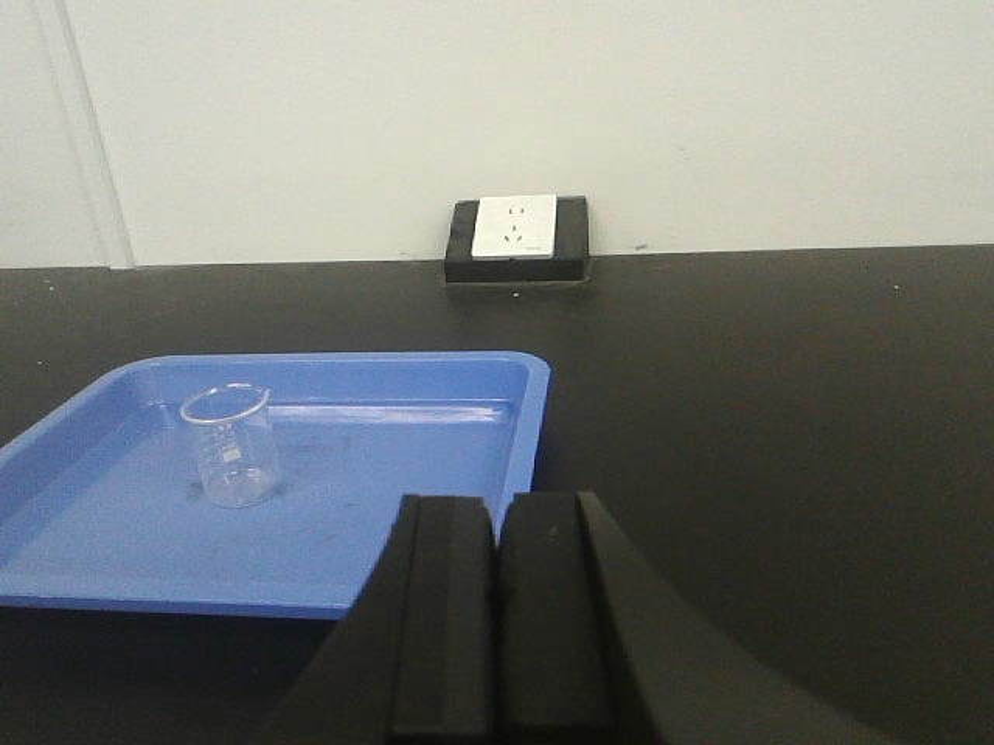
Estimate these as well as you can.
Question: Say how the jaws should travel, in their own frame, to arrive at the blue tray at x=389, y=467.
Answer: 0.063 meters left; 0.168 meters down; 0.314 meters forward

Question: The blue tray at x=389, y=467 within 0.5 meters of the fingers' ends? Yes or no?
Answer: Yes

